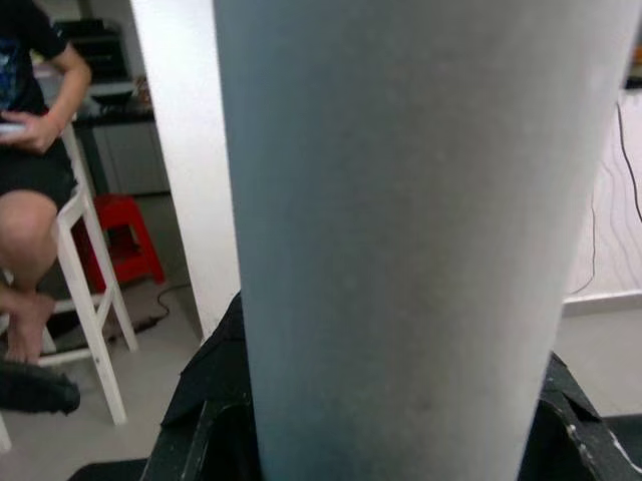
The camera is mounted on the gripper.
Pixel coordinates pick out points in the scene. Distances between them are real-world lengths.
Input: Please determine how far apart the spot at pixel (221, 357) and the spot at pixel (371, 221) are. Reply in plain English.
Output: 3.7cm or so.
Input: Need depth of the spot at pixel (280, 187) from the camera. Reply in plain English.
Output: About 5.0cm.
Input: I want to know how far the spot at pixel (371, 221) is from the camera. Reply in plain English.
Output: Its depth is about 4.8cm.
